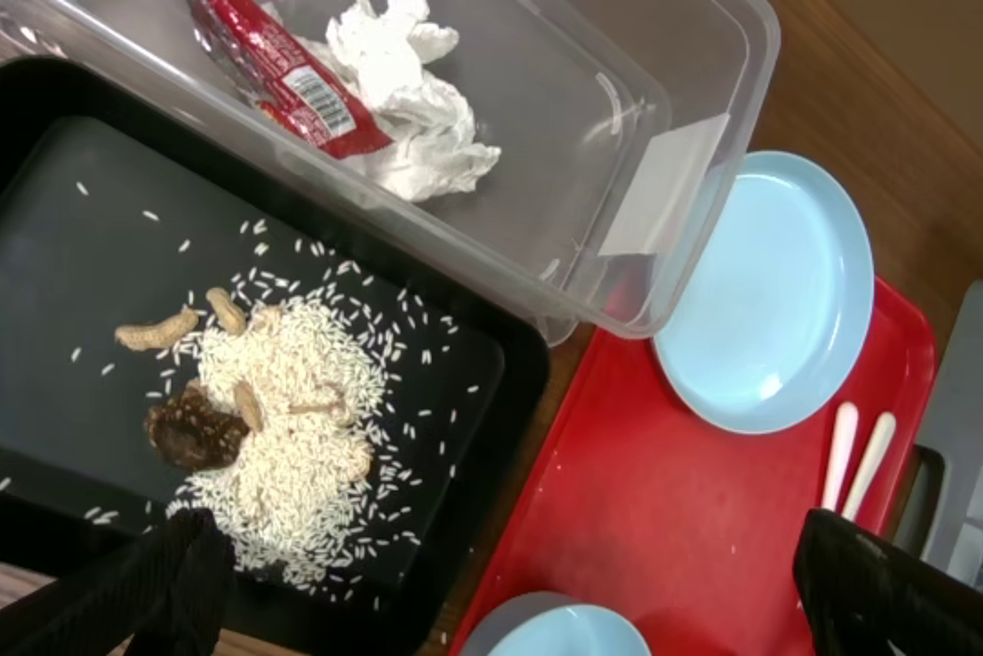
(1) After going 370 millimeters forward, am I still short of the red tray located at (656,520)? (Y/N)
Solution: N
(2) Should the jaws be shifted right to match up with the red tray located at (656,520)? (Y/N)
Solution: Y
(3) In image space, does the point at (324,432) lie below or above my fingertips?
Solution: above
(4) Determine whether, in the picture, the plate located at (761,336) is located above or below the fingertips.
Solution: above
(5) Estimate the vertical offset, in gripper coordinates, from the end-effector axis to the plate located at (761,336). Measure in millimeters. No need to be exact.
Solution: down: 113 millimeters
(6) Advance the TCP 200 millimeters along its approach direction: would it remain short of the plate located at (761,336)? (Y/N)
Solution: Y
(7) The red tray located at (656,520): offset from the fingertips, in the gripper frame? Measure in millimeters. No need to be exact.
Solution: right: 93 millimeters, down: 210 millimeters, forward: 222 millimeters
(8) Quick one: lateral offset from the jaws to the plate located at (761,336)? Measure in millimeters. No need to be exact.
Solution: right: 173 millimeters
